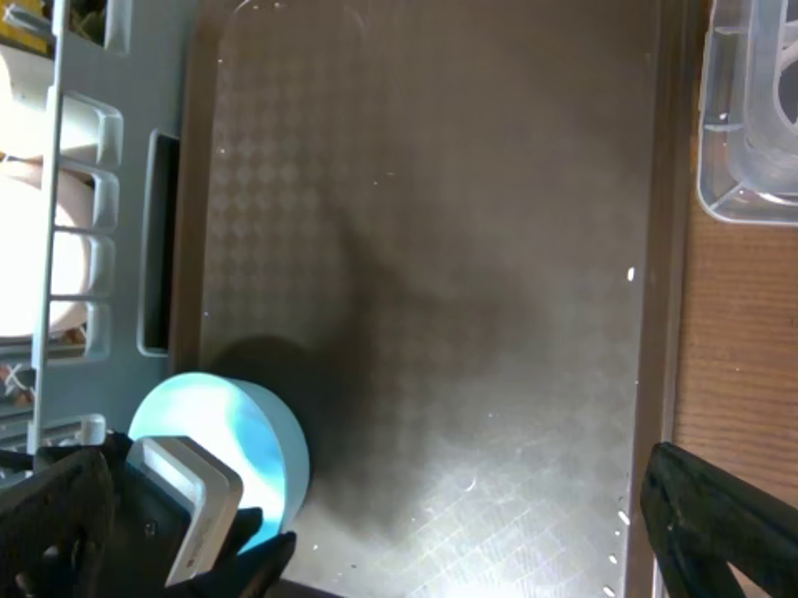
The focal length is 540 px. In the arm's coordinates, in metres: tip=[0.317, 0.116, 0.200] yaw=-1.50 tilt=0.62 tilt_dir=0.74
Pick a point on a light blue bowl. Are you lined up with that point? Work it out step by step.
Light blue bowl: at (225, 412)
Where the gripper would land, going straight down: (527, 381)
Gap right in the image ≈ -0.167 m
Gap up in the image ≈ -0.023 m
Image right, in the arm's axes = (cos(yaw), sin(yaw)) = (cos(-1.50), sin(-1.50)) = (0.071, -0.997)
Image up, in the arm's axes = (-sin(yaw), cos(yaw)) = (0.997, 0.071)
Move = gap right × image right + gap up × image up = -0.167 × (0.071, -0.997) + (-0.023) × (0.997, 0.071) = (-0.035, 0.165) m
New position = tip + move = (0.317, 0.116) + (-0.035, 0.165) = (0.282, 0.281) m
Length of the move = √((-0.035)² + 0.165²) = 0.169 m
Lined up (within 0.02 m)? 0.169 ≥ 0.02, so no
